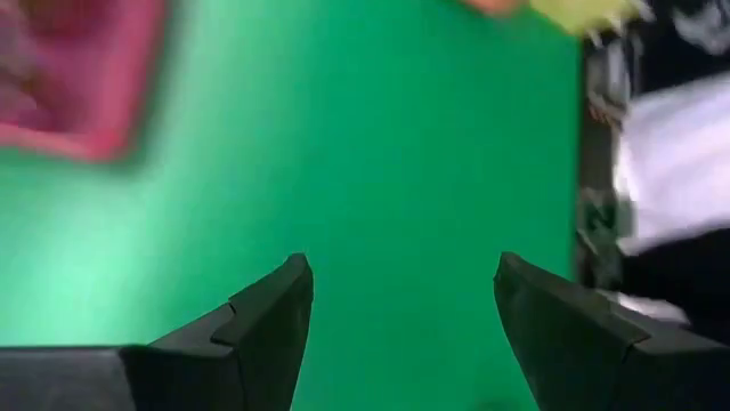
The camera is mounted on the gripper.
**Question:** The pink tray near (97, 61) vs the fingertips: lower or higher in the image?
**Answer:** higher

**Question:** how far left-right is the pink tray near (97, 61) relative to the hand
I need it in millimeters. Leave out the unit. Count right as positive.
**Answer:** -185

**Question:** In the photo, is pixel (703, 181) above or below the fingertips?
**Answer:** above

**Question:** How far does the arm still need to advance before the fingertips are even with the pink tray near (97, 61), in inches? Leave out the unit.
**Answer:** 6.1

